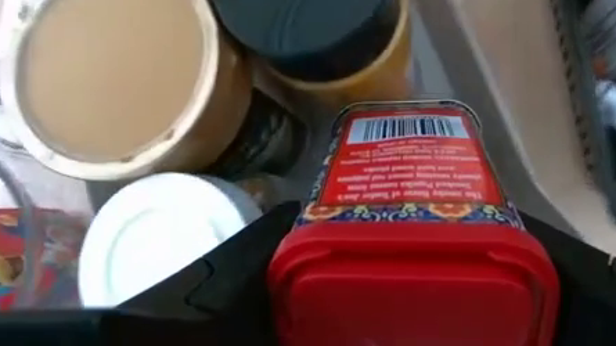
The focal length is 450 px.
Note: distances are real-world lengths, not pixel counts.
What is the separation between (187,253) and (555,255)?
0.079 metres

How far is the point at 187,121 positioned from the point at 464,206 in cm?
6.6

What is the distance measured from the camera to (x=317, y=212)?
80mm

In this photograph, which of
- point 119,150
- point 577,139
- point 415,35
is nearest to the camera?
point 119,150

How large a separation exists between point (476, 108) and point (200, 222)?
144 mm

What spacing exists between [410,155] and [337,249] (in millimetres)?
36

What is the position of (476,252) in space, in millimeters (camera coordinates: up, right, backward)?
(-12, 26, -67)

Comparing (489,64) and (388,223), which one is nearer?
(388,223)

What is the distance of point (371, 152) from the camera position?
0.101 m

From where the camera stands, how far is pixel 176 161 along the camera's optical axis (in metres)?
0.114

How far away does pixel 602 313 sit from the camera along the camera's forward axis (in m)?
0.060

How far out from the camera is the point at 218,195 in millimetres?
108

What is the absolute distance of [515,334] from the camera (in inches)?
2.62

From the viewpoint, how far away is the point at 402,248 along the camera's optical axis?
0.225ft

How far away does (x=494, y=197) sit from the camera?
80mm

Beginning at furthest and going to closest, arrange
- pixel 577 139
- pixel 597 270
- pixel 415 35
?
1. pixel 415 35
2. pixel 577 139
3. pixel 597 270

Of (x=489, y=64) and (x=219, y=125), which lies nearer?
(x=219, y=125)

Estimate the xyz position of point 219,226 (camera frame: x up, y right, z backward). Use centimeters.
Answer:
(-1.2, -2.0, -10.7)

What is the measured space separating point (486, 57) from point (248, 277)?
174mm

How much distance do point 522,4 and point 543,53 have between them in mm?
26

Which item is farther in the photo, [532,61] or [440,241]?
[532,61]

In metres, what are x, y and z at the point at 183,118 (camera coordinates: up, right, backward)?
(0.013, -0.029, -0.109)

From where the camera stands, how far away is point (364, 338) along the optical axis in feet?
0.235
